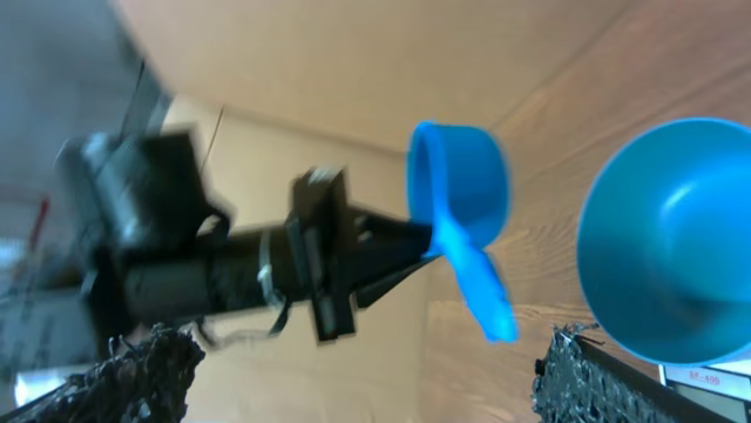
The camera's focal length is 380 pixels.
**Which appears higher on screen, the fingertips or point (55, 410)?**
the fingertips

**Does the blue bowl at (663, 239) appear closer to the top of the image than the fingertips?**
yes

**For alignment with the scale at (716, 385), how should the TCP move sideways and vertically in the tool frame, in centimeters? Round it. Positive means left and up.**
(-26, -17)

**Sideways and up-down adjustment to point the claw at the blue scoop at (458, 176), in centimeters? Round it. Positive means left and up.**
(-5, 0)

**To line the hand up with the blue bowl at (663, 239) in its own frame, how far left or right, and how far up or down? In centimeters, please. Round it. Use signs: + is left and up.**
(-25, -9)

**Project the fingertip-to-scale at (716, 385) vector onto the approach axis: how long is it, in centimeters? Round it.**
13

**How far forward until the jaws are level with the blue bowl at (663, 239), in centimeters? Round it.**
22

